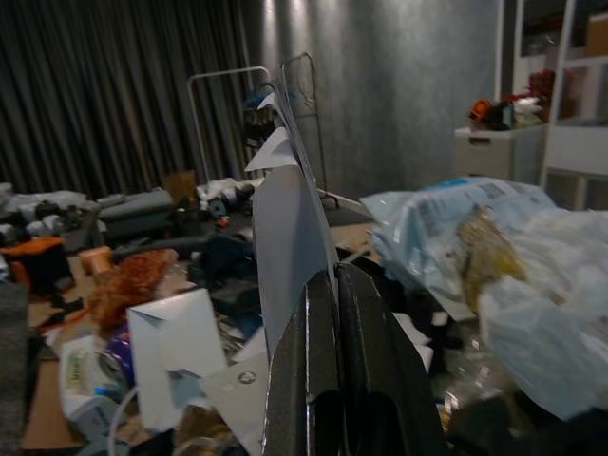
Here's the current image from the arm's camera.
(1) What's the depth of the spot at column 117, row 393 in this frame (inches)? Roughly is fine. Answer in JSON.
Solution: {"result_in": 13}
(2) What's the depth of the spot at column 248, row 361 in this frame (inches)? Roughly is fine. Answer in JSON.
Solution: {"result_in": 11}
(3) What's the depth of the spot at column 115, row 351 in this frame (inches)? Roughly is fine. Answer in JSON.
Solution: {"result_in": 13}
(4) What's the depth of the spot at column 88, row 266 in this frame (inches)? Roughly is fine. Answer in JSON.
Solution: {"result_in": 26}
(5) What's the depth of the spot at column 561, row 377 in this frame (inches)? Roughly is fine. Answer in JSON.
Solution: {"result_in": 8}
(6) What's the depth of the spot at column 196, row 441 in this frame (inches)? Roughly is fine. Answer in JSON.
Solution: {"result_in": 9}
